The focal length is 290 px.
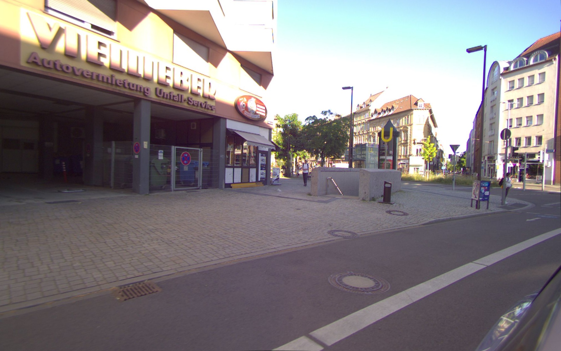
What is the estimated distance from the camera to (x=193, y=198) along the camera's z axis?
10513 millimetres

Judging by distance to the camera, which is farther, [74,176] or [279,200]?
[74,176]

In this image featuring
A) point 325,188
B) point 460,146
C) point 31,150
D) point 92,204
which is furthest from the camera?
point 460,146

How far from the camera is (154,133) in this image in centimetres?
1795

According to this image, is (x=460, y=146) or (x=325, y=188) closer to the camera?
(x=325, y=188)

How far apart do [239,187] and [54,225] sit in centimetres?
939

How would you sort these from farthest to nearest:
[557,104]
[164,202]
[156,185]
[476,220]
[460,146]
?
[557,104] > [460,146] > [156,185] > [476,220] > [164,202]

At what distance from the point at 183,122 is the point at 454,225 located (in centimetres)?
1372

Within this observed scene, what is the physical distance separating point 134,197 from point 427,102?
238 feet

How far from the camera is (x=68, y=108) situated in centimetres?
1434

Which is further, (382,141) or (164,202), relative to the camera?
(382,141)

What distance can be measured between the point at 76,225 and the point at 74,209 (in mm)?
1730

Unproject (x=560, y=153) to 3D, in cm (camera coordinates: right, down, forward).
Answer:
(3877, -244, 3963)

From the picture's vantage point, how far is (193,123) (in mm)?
15819

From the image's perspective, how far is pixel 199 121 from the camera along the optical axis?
616 inches

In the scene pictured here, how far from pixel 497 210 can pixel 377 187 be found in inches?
196

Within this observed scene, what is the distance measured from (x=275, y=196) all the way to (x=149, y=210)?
5720 millimetres

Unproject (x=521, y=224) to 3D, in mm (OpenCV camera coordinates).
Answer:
(7827, 1599, 9269)

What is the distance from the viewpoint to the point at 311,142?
29.6 m

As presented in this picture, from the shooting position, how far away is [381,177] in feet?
47.7

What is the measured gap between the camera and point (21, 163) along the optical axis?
18.2 m

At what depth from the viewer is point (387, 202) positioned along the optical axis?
1193cm

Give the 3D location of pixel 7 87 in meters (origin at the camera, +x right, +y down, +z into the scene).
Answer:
(-9.65, -2.93, 10.39)
